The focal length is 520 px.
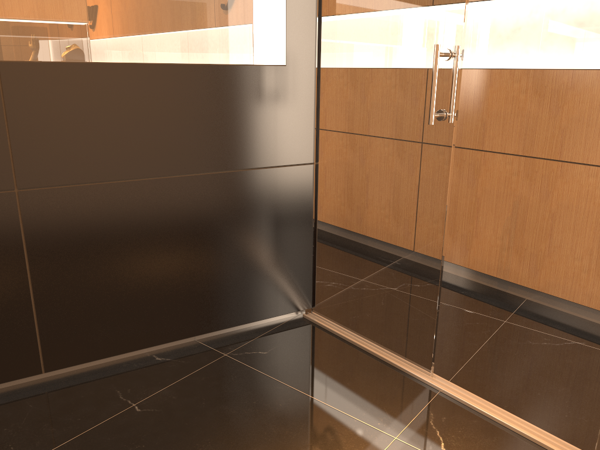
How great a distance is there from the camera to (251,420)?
7.23ft

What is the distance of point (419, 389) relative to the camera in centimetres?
244

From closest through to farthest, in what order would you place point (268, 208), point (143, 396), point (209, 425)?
point (209, 425), point (143, 396), point (268, 208)

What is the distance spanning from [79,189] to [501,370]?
2.20 meters

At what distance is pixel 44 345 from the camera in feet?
7.89

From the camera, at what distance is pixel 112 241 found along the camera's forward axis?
2.44 m

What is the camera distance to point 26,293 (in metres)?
2.31

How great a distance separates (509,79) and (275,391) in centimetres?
231

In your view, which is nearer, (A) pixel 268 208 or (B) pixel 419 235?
(B) pixel 419 235

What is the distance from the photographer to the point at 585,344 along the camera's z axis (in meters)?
2.85

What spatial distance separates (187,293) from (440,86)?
5.23ft

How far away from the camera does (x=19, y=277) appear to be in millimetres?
2276

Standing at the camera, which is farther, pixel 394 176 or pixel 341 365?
pixel 341 365

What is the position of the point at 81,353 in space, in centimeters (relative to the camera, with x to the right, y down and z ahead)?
(-105, 62, 250)

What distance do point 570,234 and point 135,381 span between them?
8.38 feet

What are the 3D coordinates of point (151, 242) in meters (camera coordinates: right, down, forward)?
(-0.72, 0.09, 2.53)

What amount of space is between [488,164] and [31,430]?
2.93 meters

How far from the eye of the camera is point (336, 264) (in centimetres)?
288

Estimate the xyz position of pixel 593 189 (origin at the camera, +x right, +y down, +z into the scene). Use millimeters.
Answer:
(1655, -200, 2932)

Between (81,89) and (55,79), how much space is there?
0.35ft

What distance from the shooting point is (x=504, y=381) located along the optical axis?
2507 millimetres

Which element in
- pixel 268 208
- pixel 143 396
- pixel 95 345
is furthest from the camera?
pixel 268 208

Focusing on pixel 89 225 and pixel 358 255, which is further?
pixel 358 255
